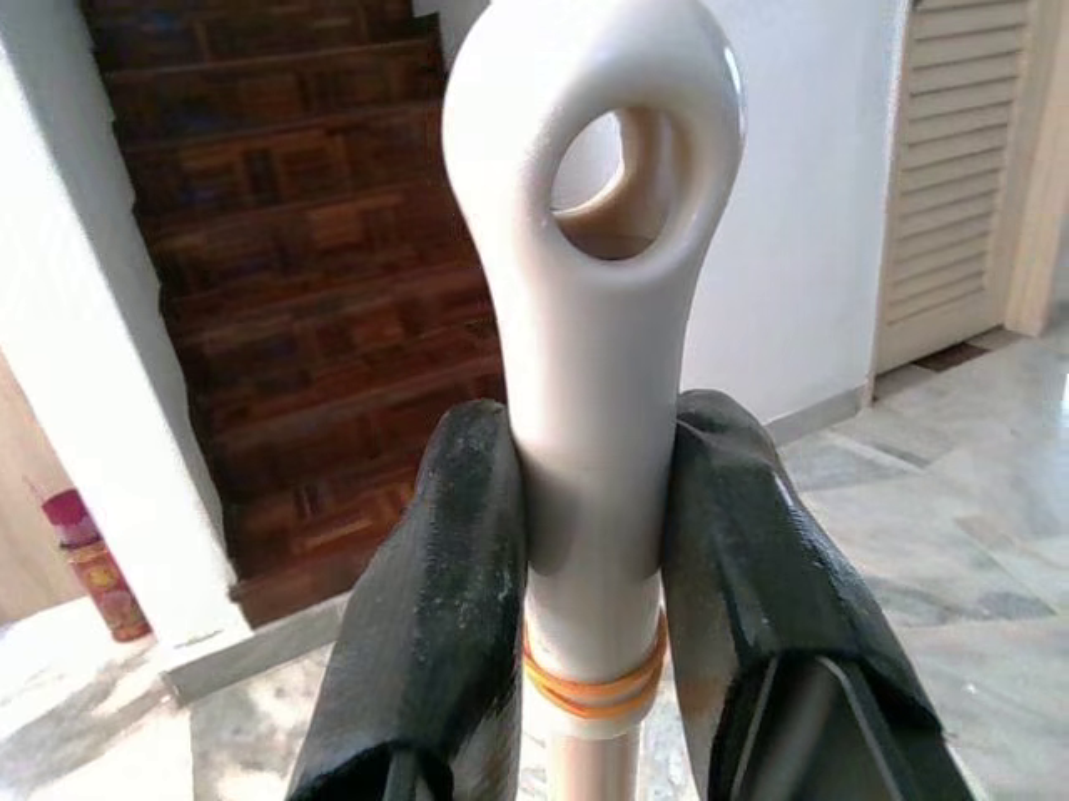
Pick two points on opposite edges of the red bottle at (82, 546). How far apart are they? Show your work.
Actual size ≈ 27.6 cm
Opposite edges: (56, 495), (132, 640)
Size in the image = sqrt((132 - 56)^2 + (640 - 495)^2) = 164 px
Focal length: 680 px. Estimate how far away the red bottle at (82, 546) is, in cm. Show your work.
Distance from the camera = focal length * actual size / size in the image = 680 * 27.6 / 164 = 114.4 cm
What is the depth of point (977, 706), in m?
0.865
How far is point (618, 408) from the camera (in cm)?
7.5
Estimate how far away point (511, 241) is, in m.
0.065
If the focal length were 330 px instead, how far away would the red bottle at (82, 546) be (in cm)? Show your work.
Distance from the camera = focal length * actual size / size in the image = 330 * 27.6 / 164 = 55.5 cm
